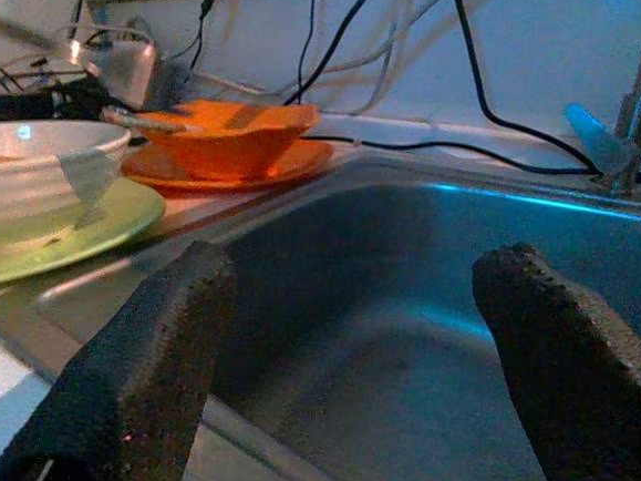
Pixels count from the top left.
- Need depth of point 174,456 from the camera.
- 2.7 in.
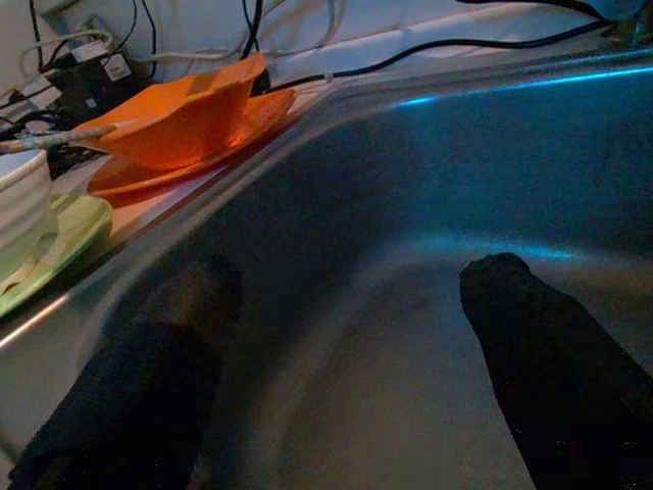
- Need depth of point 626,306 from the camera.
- 12.3 in.
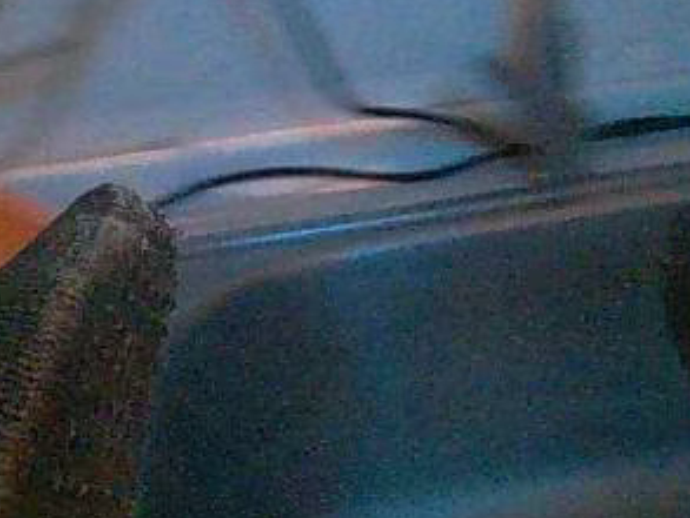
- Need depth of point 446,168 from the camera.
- 21.7 in.
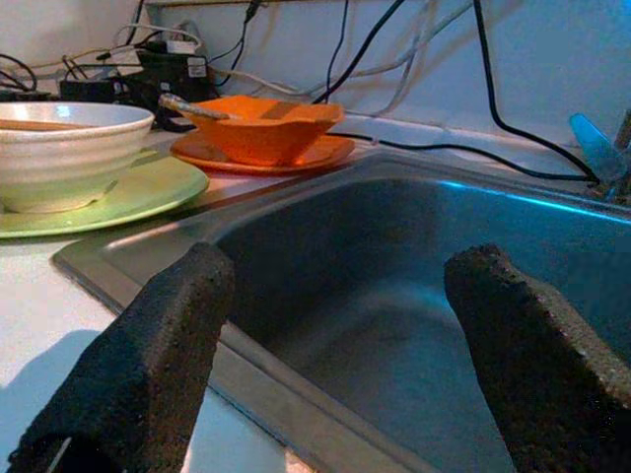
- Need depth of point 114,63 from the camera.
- 27.5 in.
